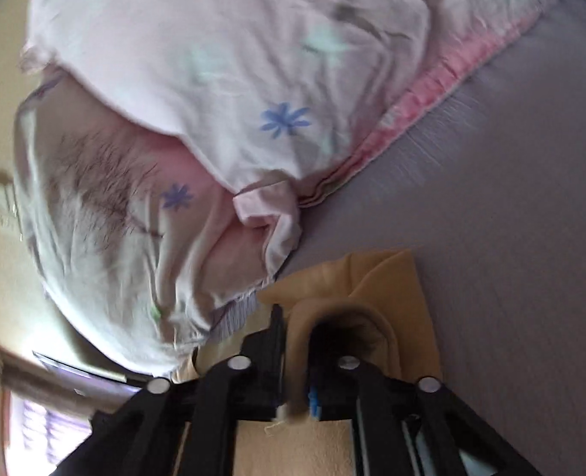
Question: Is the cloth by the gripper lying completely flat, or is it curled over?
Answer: The cloth is curled over near the gripper.

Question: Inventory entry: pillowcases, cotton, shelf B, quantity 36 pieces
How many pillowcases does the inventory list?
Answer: The inventory lists 36 pieces.

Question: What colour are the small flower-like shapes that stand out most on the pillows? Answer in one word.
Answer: Blue

Question: Is it the case that the pink-edged pillow at (218, 110) lies farther from the camera than the surface at (242, 375)?
Answer: Yes

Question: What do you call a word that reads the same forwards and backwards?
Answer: A palindrome

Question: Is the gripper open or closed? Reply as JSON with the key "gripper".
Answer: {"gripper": "closed"}

